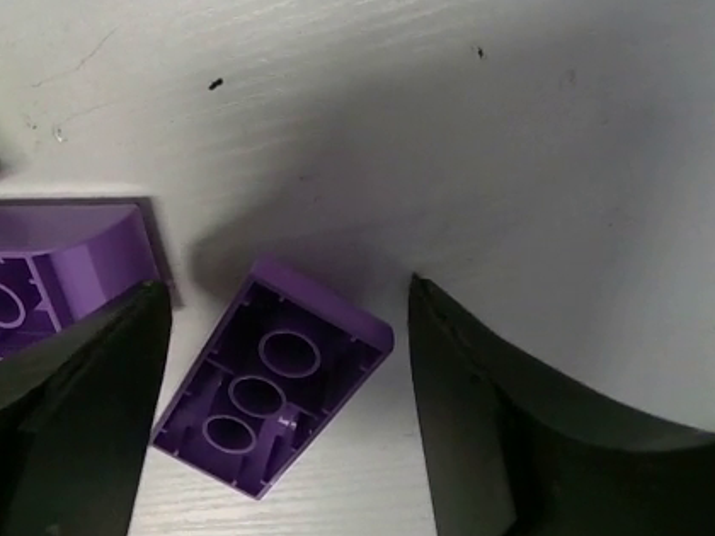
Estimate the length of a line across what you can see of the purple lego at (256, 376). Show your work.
Actual size ≈ 3.1 cm
Edge pixels: (206, 346), (329, 419)
Size in pixels = sqrt((329 - 206)^2 + (419 - 346)^2) = 143 px
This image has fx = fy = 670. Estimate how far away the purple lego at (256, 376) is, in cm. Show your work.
Distance = focal length * actual size / size in pixels = 670 * 3.1 / 143 = 14.5 cm
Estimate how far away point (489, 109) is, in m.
0.124
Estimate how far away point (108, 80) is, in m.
0.137
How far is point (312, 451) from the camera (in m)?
0.185
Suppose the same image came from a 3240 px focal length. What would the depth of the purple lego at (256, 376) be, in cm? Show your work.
Distance = focal length * actual size / size in pixels = 3240 * 3.1 / 143 = 70.2 cm
